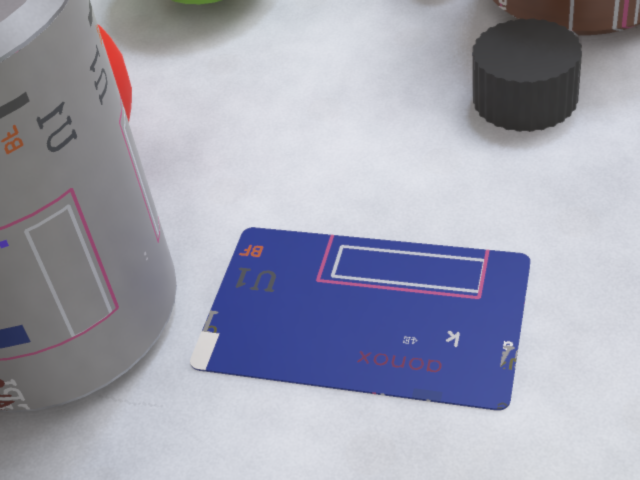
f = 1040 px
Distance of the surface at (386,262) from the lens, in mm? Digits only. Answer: 297
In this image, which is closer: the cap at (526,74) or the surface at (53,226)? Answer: surface at (53,226)
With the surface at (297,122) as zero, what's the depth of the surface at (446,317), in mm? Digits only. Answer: -67
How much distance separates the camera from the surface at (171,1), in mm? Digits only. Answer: 410
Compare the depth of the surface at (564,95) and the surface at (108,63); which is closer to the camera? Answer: surface at (108,63)
